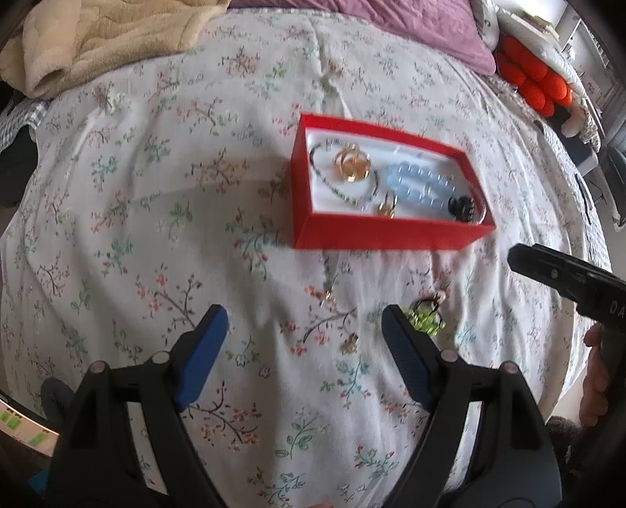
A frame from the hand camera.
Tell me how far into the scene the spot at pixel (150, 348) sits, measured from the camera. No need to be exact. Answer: 6 inches
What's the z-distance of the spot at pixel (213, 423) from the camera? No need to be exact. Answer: 5 inches
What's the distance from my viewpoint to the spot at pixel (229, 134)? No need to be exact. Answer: 8 inches
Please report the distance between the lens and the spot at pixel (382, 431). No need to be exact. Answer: 6 inches
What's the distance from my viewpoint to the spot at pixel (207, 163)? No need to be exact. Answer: 8 inches
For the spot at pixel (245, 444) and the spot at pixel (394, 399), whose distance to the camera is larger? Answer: The spot at pixel (394, 399)
